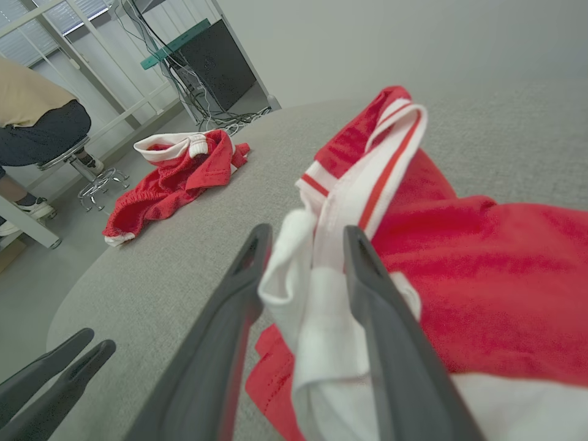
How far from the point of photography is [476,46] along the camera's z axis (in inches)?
18.55

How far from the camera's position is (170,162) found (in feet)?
1.263

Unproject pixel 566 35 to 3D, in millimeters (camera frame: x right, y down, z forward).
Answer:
(385, -263, 382)

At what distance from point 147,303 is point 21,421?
0.112 m

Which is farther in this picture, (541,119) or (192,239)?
(192,239)

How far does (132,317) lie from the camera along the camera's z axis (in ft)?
0.858

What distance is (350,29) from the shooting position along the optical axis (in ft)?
2.008

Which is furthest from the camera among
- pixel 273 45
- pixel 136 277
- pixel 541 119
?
pixel 273 45

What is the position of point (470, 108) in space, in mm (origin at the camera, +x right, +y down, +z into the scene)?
(171, -109, 278)

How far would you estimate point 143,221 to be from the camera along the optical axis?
0.389 meters

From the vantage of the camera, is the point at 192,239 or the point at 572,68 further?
the point at 572,68

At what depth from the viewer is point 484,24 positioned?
0.444 meters

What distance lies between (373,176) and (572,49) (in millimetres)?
496

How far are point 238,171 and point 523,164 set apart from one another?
294 millimetres

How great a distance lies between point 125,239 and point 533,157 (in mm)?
418

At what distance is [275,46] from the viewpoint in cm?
78.9

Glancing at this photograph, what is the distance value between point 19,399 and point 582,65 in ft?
2.352

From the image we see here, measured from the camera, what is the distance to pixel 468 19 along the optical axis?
1.490ft

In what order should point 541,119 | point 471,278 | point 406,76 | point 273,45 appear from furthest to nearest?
point 273,45, point 406,76, point 541,119, point 471,278

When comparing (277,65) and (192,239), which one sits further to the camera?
(277,65)

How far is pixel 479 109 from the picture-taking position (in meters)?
0.269

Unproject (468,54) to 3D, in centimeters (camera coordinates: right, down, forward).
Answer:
(29.9, -28.5, 48.8)

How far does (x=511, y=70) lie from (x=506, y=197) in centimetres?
42.6
